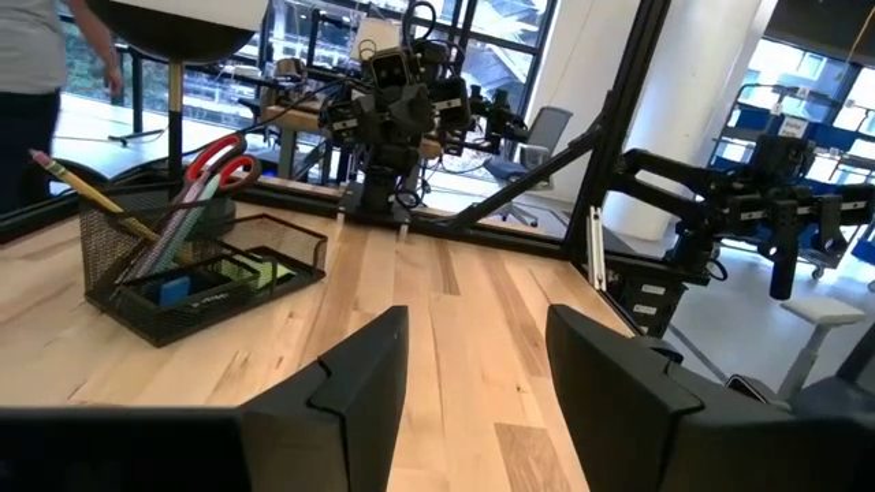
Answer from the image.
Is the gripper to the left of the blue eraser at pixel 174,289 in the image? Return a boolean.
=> false
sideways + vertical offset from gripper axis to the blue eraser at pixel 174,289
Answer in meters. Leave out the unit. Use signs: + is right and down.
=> -0.245, 0.109
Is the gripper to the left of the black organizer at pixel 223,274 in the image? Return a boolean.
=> false
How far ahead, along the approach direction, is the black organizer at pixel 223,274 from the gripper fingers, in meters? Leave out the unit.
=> 0.305
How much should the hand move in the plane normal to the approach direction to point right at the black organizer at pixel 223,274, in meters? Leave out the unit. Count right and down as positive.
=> -0.226, 0.116
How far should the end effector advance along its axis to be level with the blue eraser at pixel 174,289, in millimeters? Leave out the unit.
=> 255
